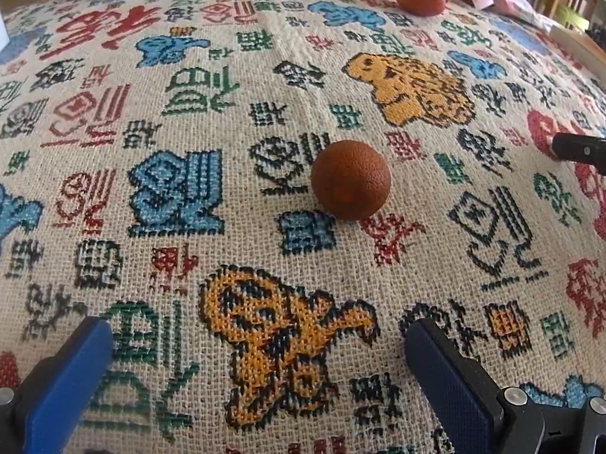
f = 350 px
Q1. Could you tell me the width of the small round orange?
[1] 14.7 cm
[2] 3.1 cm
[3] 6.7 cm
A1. 2

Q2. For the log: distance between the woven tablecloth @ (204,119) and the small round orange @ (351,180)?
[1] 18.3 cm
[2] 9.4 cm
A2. 2

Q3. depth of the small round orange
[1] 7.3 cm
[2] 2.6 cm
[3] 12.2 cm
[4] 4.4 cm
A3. 3

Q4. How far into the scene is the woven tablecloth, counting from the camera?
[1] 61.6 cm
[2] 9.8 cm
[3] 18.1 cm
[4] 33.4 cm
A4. 3

